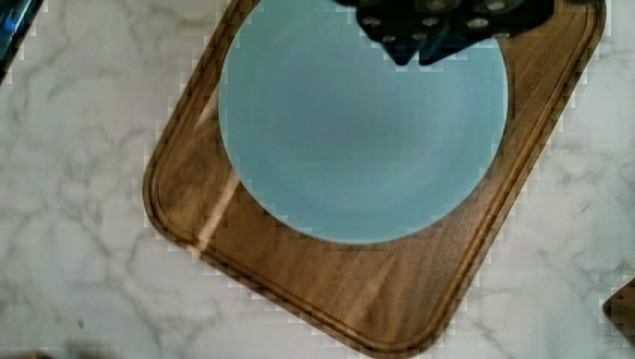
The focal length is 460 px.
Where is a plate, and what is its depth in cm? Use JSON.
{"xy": [363, 138], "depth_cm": 42.1}
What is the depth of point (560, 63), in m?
0.406
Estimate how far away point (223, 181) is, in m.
0.451
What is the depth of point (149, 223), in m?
0.467
